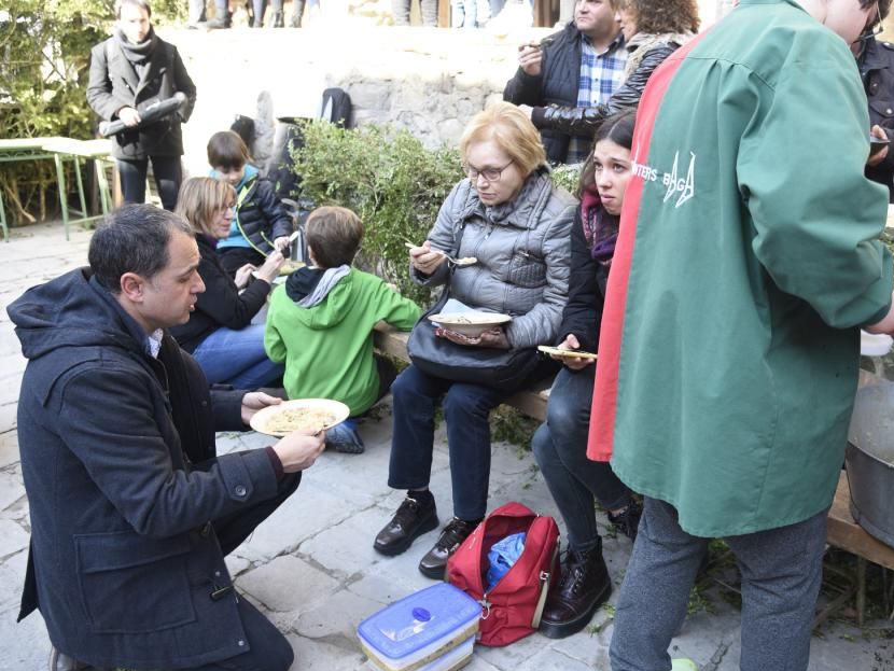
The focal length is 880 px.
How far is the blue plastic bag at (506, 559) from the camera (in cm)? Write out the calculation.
Opposite edges: (526, 532), (485, 579)
Actual span ≈ 21.4 cm
Span in pixels = √((526 − 485)² + (579 − 532)²) = 62 px
Distance from the camera = focal length × actual span / span in pixels = 880 × 21.4 / 62 = 303.7 cm
